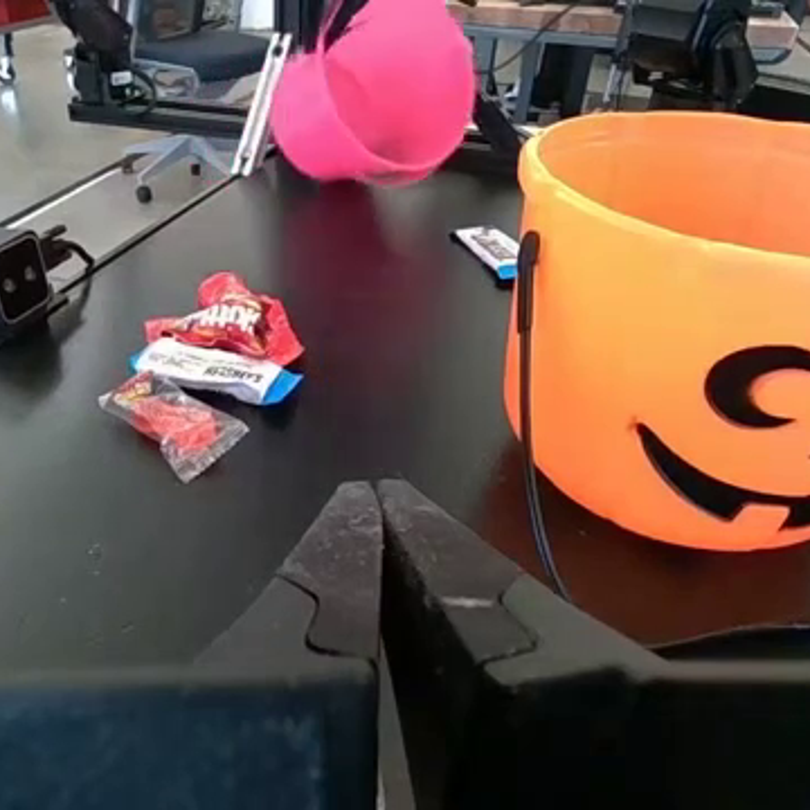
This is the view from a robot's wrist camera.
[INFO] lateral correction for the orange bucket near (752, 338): right
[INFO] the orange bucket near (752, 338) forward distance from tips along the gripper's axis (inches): 5
